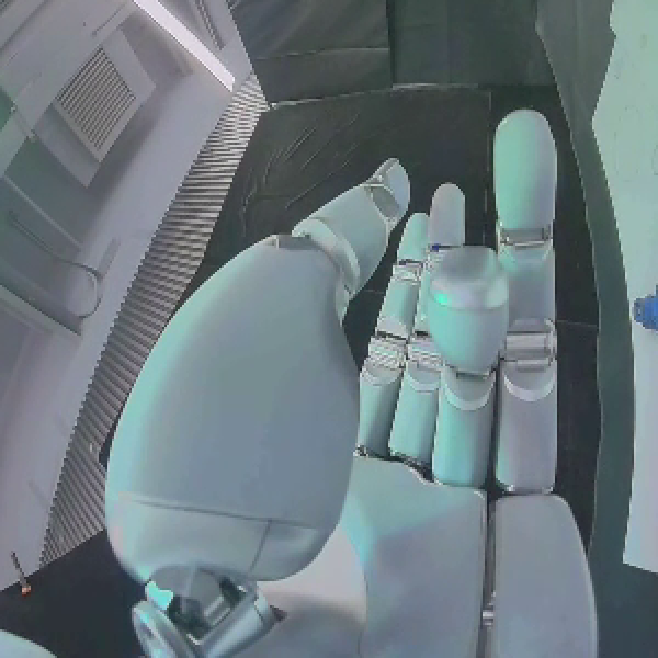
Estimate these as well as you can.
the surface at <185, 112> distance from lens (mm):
1615
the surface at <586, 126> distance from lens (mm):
256
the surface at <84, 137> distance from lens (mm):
1164
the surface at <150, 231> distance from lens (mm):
1415
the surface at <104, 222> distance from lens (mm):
1347
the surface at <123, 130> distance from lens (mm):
1423
